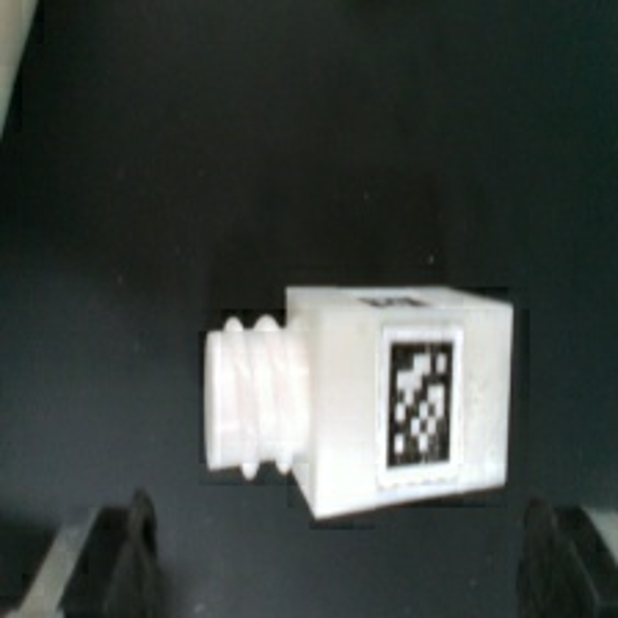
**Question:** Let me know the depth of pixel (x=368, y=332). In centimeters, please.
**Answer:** 11 centimeters.

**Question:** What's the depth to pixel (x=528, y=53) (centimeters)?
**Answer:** 16 centimeters.

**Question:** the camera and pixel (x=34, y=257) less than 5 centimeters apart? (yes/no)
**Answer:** No.

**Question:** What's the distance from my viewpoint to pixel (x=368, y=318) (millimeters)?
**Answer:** 114 millimeters.

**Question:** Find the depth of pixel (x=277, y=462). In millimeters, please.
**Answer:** 115 millimeters.

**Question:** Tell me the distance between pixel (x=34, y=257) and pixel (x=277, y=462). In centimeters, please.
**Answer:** 7 centimeters.

